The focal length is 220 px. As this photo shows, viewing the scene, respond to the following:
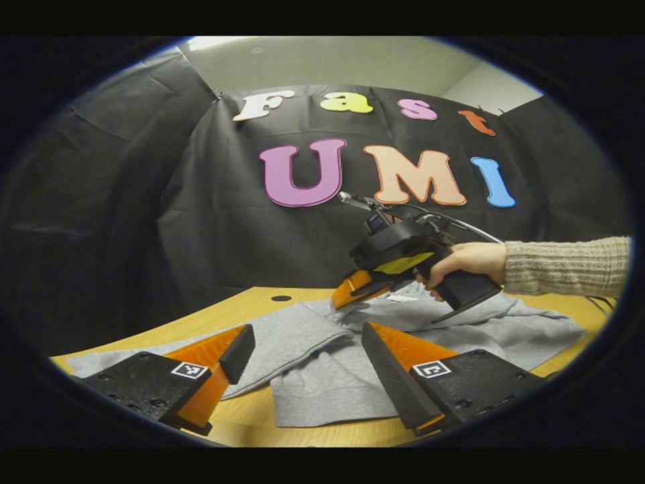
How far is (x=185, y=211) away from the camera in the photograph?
63.2cm

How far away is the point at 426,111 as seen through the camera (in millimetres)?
678

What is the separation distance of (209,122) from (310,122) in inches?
16.76

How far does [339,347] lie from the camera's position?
22.9cm

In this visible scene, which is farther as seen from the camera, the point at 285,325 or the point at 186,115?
the point at 186,115

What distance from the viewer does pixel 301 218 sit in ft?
2.131

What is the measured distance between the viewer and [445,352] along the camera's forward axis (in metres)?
0.089

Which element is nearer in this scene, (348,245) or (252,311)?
(252,311)

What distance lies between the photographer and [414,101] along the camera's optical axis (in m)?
0.683

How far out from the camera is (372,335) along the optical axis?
0.411 ft

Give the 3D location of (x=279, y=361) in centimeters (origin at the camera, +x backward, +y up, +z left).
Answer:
(-18.0, -13.5, 4.2)

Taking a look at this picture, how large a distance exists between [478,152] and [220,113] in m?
1.057

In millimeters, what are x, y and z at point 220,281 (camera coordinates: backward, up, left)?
(-673, -154, 354)

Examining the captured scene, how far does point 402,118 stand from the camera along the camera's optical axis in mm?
677

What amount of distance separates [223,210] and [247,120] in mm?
414

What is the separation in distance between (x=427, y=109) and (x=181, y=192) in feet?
3.489

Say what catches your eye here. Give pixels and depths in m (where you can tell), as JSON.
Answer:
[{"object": "grey sweatshirt", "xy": [317, 383], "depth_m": 0.151}, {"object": "beige ribbed knit sleeve", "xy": [566, 265]}, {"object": "wooden tabletop", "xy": [256, 417]}]

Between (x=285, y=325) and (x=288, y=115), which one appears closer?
(x=285, y=325)
